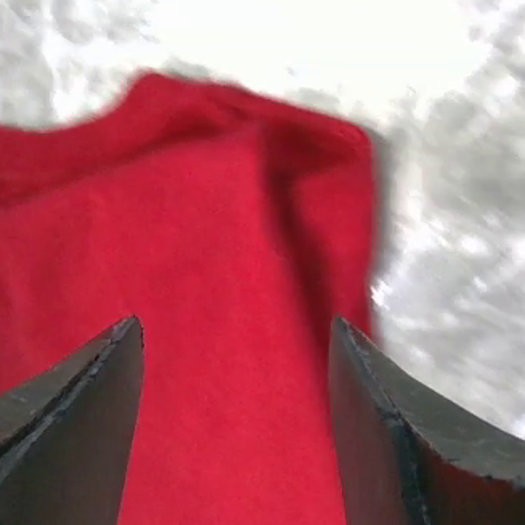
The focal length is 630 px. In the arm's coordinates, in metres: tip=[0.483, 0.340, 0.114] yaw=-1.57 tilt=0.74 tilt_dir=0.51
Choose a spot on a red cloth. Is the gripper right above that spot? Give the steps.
Red cloth: pixel (204, 211)
Where the gripper would land: (338, 256)
Error right in the picture ≈ -0.048 m
Error up in the picture ≈ 0.014 m
Picture right, in the arm's axes = (cos(yaw), sin(yaw)) = (cos(-1.57), sin(-1.57)) = (0.001, -1.000)
Picture up, in the arm's axes = (-sin(yaw), cos(yaw)) = (1.000, 0.001)
Move = error right × picture right + error up × picture up = -0.048 × (0.001, -1.000) + 0.014 × (1.000, 0.001) = (0.014, 0.048) m
Goal = tip + move = (0.483, 0.340) + (0.014, 0.048) = (0.497, 0.388) m
Distance to move = √(0.014² + 0.048²) = 0.050 m
Lined up (within 0.02 m)? 0.050 ≥ 0.02, so no
